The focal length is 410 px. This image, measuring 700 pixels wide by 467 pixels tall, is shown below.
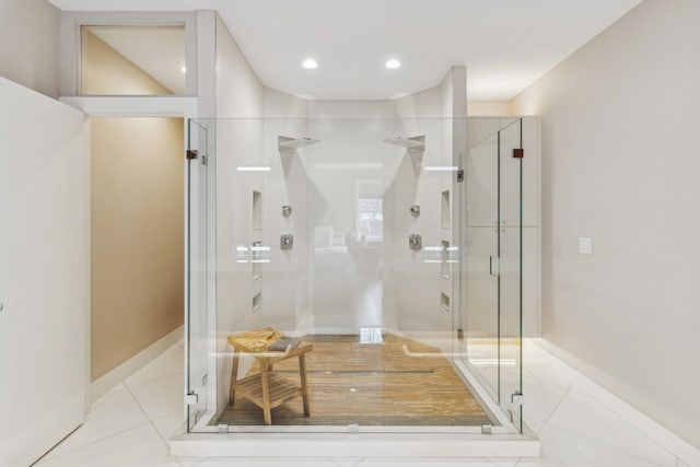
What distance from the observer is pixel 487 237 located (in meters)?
2.65

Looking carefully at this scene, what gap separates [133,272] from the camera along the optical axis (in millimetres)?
3414

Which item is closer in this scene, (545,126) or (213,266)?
(213,266)

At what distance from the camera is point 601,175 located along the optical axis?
9.44 feet

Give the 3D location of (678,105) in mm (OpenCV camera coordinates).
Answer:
(1792, -698, 2209)

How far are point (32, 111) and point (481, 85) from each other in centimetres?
353

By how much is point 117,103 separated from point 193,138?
57 centimetres

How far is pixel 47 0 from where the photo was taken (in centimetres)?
239

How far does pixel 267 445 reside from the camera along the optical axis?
217cm

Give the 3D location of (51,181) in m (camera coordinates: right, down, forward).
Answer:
(-1.62, -0.29, 2.21)

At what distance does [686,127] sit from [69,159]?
11.2ft

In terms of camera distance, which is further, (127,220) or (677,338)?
(127,220)

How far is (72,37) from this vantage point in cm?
253

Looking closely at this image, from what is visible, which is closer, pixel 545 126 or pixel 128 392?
pixel 128 392

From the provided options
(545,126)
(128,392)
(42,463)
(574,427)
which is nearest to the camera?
(42,463)

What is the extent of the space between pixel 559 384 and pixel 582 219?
1.27m

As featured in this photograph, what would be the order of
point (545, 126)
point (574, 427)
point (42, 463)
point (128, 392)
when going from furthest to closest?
point (545, 126) > point (128, 392) > point (574, 427) > point (42, 463)

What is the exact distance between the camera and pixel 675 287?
7.32 feet

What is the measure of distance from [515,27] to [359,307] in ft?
7.07

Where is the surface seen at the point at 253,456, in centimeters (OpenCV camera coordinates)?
(-52, 119, 216)

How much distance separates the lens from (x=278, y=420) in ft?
7.57

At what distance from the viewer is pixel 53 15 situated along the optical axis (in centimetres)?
245

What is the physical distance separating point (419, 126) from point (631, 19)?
4.90ft
